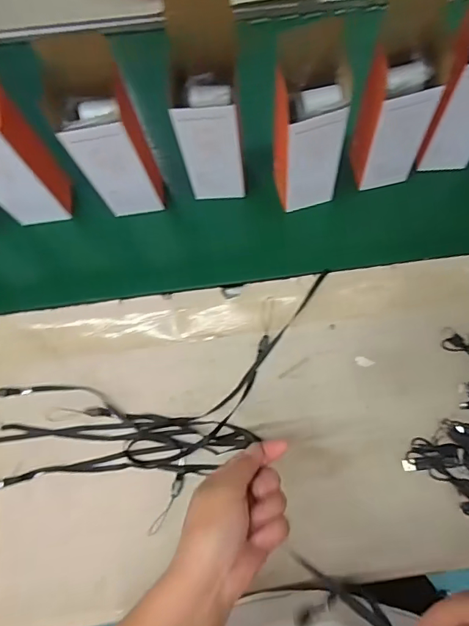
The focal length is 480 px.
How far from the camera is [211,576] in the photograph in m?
0.316

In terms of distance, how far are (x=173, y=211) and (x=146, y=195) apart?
67mm

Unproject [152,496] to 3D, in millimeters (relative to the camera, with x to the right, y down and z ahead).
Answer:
(-89, 202, 534)

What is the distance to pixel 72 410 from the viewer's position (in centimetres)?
56.6

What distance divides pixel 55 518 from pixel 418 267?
497 millimetres

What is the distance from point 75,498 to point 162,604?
260mm

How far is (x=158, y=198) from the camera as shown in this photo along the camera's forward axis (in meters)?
0.607

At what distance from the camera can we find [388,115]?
18.44 inches

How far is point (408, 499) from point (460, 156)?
0.418 m

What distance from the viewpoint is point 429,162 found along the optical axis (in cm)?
59.3

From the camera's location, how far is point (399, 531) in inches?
19.93

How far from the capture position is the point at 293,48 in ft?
1.436

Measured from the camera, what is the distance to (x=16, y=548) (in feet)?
1.695

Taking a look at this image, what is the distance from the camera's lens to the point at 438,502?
50.6 cm

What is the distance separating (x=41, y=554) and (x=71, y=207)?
1.328ft

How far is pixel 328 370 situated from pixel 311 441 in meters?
0.086

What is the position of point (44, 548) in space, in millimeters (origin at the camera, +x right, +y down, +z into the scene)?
(-198, 248, 520)

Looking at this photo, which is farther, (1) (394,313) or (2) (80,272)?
(2) (80,272)

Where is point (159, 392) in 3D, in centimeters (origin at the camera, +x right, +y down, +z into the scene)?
(-8.5, 9.3, 56.4)
